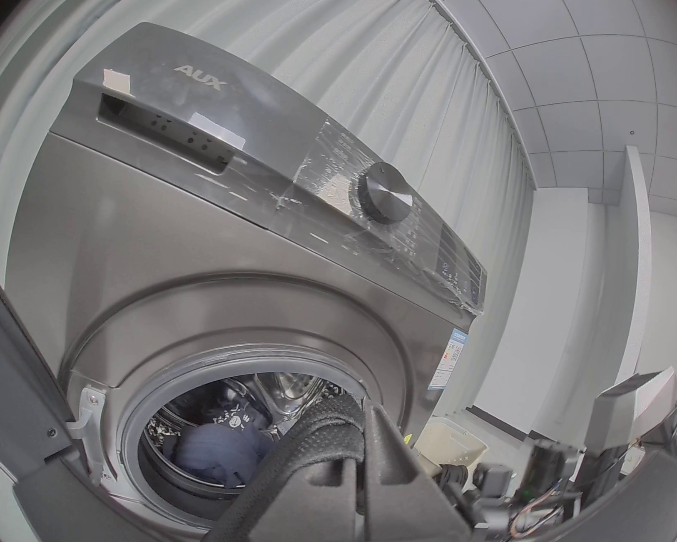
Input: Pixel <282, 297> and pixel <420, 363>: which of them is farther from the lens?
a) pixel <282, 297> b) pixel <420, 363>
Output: b) pixel <420, 363>
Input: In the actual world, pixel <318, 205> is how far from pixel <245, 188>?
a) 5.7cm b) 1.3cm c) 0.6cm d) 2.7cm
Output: a) 5.7cm
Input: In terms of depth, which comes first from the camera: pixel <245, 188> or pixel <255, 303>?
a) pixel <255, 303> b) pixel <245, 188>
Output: b) pixel <245, 188>
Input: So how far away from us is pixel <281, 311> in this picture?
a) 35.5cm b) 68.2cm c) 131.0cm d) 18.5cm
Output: d) 18.5cm
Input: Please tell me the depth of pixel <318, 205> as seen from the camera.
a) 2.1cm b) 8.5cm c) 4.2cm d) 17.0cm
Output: d) 17.0cm
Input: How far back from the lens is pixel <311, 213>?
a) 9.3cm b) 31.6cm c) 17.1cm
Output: c) 17.1cm
